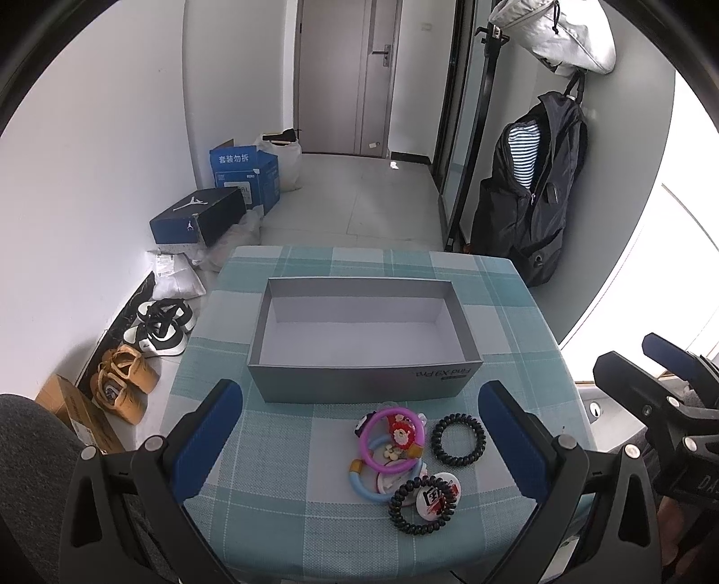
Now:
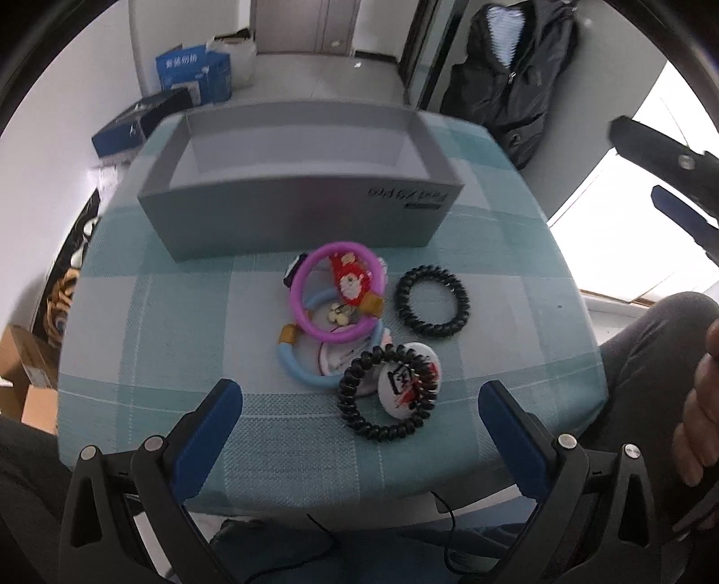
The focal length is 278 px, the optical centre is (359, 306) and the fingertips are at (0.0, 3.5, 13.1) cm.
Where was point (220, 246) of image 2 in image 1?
[304, 399]
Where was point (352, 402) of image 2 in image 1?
[398, 510]
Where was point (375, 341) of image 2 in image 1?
[416, 472]
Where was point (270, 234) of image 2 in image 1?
[342, 394]
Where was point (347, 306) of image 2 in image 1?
[398, 448]
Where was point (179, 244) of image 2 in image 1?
[273, 395]
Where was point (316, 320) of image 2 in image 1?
[375, 456]
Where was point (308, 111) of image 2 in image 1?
[368, 284]
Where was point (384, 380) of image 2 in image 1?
[421, 497]
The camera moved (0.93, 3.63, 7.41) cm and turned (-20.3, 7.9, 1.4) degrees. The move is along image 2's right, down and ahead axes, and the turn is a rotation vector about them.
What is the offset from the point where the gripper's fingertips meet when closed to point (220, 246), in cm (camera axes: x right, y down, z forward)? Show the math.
Same point in image 1: (304, 399)
Lens distortion: too large to triangulate
Depth ≈ 15.4 cm
Right of the camera ≈ -8.6 cm
Down from the camera ≈ -3.7 cm
From the fingertips = (right, down, depth) - fingertips = (-8.6, -3.7, 15.4) - (0.0, 3.5, 13.1) = (-8.6, -7.2, 2.3) cm
Would closing now pinch that exact spot? no
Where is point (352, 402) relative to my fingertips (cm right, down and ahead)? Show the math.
Same point in image 1: (398, 510)
Lens distortion: too large to triangulate
Depth ≈ 13.1 cm
Right of the camera ≈ -0.4 cm
Down from the camera ≈ 4.7 cm
From the fingertips = (right, down, depth) - fingertips = (-0.4, 4.7, 13.1) - (0.0, 3.5, 13.1) = (-0.4, 1.2, 0.0) cm
Would closing now pinch that exact spot? maybe
